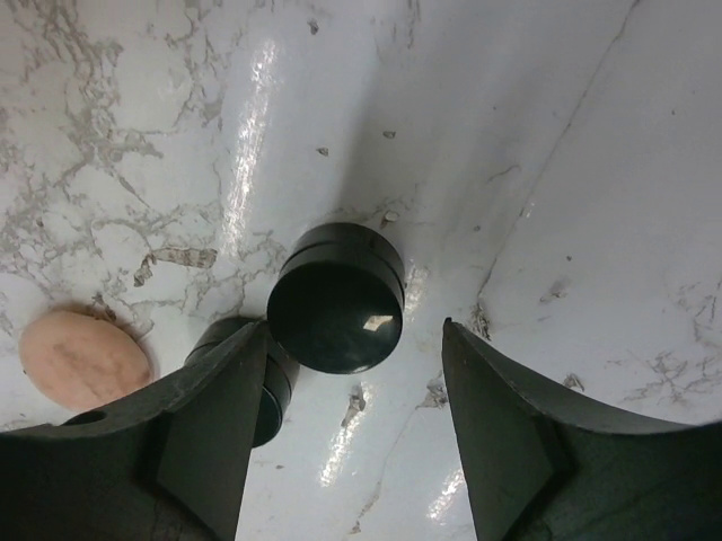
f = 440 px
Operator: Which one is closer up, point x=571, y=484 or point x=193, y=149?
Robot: point x=571, y=484
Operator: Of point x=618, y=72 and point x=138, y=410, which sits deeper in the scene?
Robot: point x=618, y=72
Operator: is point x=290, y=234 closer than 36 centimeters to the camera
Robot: Yes.
